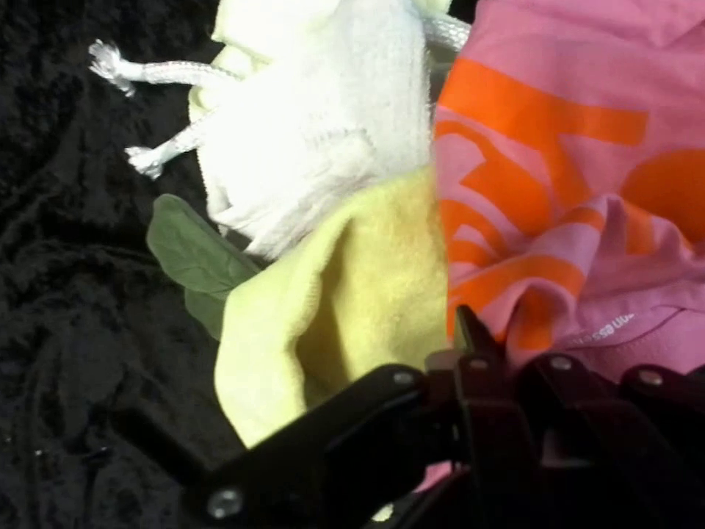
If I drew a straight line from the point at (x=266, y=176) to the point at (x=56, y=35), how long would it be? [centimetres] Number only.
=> 20.9
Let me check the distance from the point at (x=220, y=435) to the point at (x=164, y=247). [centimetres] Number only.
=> 15.3
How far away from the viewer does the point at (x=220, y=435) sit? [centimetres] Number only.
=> 39.9
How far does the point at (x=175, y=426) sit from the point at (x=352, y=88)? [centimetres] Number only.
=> 28.0
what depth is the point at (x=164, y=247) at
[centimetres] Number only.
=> 32.8
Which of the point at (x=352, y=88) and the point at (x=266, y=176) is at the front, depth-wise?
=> point at (x=352, y=88)
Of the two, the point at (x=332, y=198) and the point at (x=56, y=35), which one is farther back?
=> point at (x=56, y=35)
